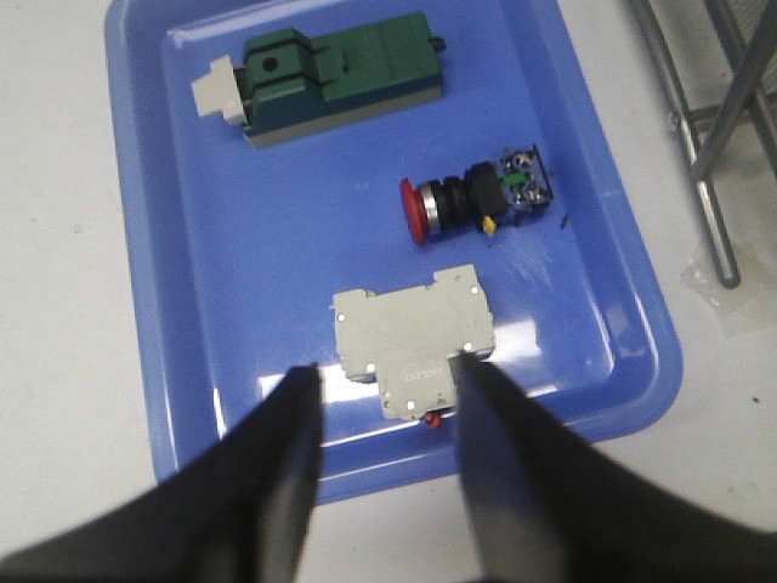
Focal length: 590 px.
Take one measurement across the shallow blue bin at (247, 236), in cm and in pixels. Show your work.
Real size ~ 26.9 cm
Edge pixels: (131, 261), (628, 204)
Size in pixels = sqrt((628 - 131)**2 + (261 - 204)**2) = 500 px
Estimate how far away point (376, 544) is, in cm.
31.1
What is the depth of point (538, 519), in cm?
7.5
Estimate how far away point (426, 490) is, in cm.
31.5
